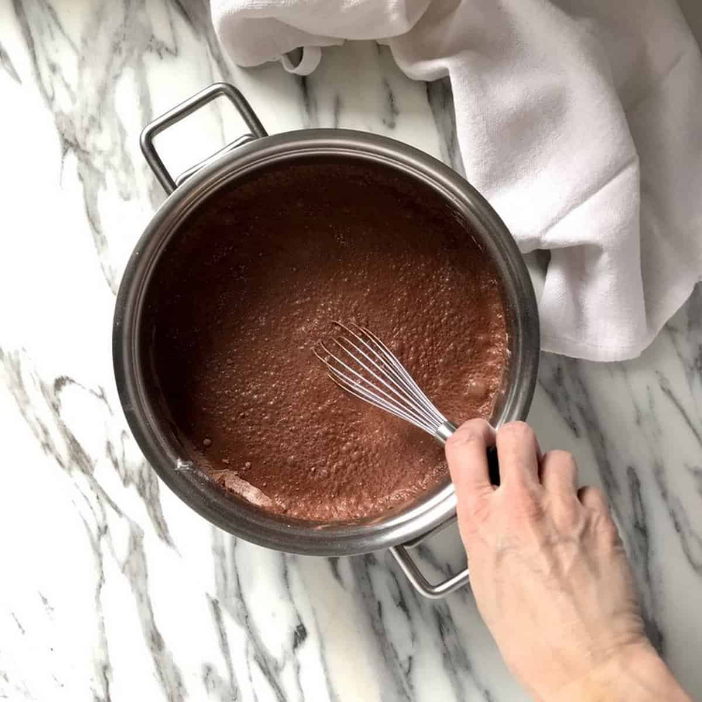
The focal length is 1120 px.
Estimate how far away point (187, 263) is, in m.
0.668
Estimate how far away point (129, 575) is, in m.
0.705
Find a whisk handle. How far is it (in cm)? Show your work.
Location: (491, 450)
Endpoints: (439, 425), (499, 471)
Size in pixels = sqrt((499 - 439)^2 + (471 - 425)^2) = 76 px
Physical size: about 4.2 cm
Depth = focal length * physical size / size in pixels = 1120 * 4.2 / 76 = 61.9 cm
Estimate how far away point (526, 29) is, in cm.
66.6
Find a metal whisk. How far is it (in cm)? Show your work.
Location: (379, 379)
Endpoints: (330, 340), (450, 435)
Size in pixels = sqrt((450 - 330)^2 + (435 - 340)^2) = 153 px
Physical size: about 9.2 cm
Depth = focal length * physical size / size in pixels = 1120 * 9.2 / 153 = 67.3 cm
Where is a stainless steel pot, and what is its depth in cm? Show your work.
Location: (168, 231)
Endpoints: (231, 87), (428, 596)
Size in pixels = sqrt((428 - 231)^2 + (596 - 87)^2) = 546 px
Physical size: about 30.8 cm
Depth = focal length * physical size / size in pixels = 1120 * 30.8 / 546 = 63.2 cm
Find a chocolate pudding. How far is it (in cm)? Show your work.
Location: (289, 306)
Endpoints: (224, 488), (413, 182)
Size in pixels = sqrt((413 - 224)^2 + (488 - 182)^2) = 360 px
Physical size: about 21.7 cm
Depth = focal length * physical size / size in pixels = 1120 * 21.7 / 360 = 67.5 cm
